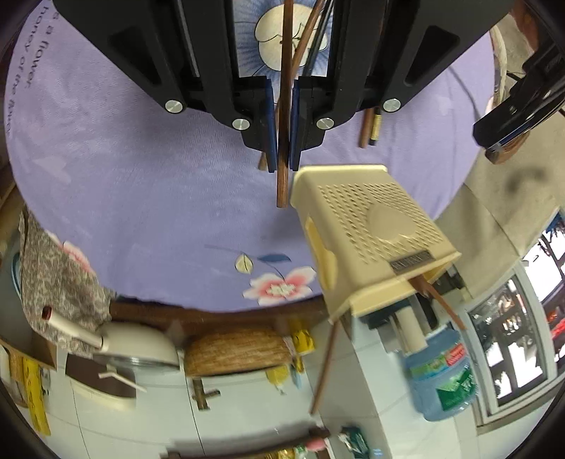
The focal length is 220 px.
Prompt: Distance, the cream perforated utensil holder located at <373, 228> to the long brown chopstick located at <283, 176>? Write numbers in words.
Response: ten centimetres

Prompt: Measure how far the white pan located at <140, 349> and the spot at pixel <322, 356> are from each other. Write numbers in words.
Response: seventy-four centimetres

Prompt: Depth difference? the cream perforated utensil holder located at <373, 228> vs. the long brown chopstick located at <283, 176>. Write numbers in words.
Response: five centimetres

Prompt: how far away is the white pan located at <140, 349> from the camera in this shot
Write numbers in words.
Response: thirty-eight centimetres

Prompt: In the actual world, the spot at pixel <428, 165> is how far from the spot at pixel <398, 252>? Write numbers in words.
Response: twenty-two centimetres

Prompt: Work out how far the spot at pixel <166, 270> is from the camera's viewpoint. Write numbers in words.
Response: thirty centimetres

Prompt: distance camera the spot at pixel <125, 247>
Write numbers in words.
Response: twenty-four centimetres

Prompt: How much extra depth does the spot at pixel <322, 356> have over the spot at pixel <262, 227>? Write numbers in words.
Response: fifty-two centimetres

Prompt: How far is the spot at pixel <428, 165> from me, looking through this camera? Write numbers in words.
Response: twenty-eight centimetres

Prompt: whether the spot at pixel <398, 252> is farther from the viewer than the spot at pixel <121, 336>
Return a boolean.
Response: false

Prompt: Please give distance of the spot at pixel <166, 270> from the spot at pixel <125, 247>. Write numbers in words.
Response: eight centimetres

